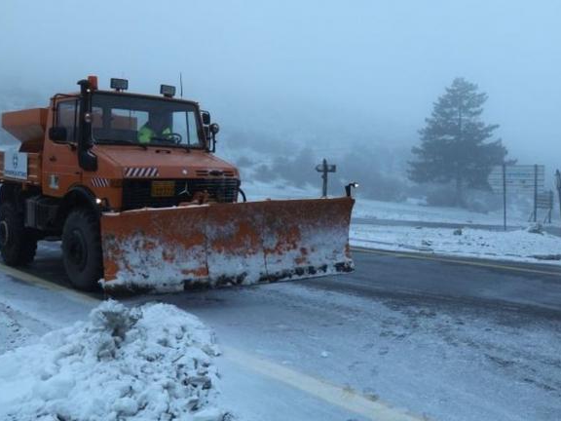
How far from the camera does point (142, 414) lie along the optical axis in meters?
3.59

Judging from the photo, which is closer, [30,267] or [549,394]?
[549,394]

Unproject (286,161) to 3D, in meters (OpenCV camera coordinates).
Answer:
(0.54, -4.14, 52.11)

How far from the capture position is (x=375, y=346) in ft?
17.4

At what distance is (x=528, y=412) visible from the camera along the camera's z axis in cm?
393

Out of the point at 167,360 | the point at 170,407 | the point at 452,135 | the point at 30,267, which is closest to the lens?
the point at 170,407

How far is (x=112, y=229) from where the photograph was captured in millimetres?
6139

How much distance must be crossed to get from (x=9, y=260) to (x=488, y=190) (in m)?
44.2

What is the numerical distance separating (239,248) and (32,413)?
3.41 m

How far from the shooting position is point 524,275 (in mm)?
10223

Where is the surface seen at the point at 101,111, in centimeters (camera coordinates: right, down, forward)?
(-218, -121, 765)

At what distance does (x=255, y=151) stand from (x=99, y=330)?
52.7 m

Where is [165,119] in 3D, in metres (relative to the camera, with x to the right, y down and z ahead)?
(-1.51, -1.19, 8.15)

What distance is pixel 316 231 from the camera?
738cm

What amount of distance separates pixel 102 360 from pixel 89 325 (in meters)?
0.57

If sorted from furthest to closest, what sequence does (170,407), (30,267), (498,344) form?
(30,267) > (498,344) > (170,407)

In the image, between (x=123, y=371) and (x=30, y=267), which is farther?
(x=30, y=267)

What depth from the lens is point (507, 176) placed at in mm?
30684

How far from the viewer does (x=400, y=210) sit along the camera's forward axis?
124 feet

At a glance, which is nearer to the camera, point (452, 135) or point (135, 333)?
point (135, 333)

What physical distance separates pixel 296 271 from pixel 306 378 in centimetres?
269

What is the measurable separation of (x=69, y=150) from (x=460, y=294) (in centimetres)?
523

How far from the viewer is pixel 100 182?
705 centimetres
